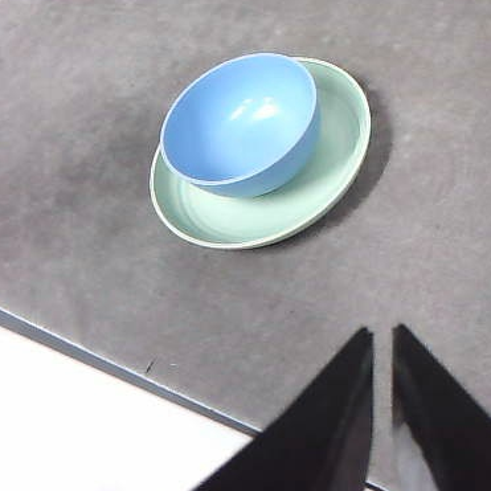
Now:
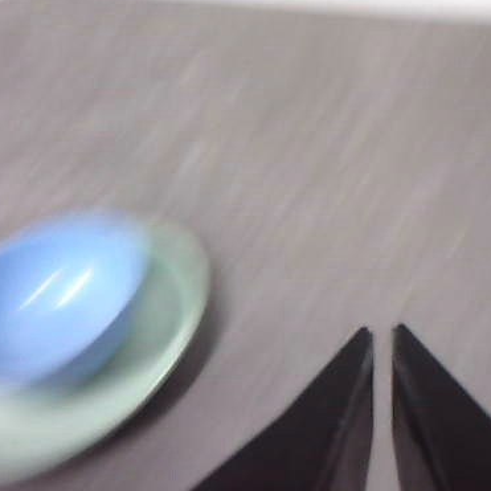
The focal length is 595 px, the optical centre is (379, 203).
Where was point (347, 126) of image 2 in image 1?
out of view
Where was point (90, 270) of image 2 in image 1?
[275, 95]
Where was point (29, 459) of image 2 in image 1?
[249, 248]
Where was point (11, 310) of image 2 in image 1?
[217, 131]
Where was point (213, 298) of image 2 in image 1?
[382, 117]
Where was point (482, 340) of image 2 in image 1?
out of view
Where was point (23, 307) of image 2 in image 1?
[226, 129]
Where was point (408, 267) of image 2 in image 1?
out of view
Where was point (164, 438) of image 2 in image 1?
[353, 233]
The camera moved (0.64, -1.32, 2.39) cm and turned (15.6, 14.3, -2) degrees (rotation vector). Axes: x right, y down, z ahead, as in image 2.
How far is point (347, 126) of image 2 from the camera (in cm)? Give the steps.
Same point in image 1: out of view, so can't triangulate
Depth by eye ≈ 65.8 cm
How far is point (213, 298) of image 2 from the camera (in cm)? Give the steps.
Same point in image 1: (382, 117)
Lens distortion: small
With the camera's turn undone = (382, 117) rotated by (-15.6, -14.3, 2) degrees = (230, 278)
Parallax in y = 278 - 298 = -20 px
Pixels from centre = 278 - 203 = 75 px
Depth = (focal length * move down - pixels from centre * move ahead) / parallax = (595 * (-1.32) - 75 * 2.39) / (-20) = (-785.4 - 179.25) / (-20) = -964.65 / (-20) = 48.2 cm
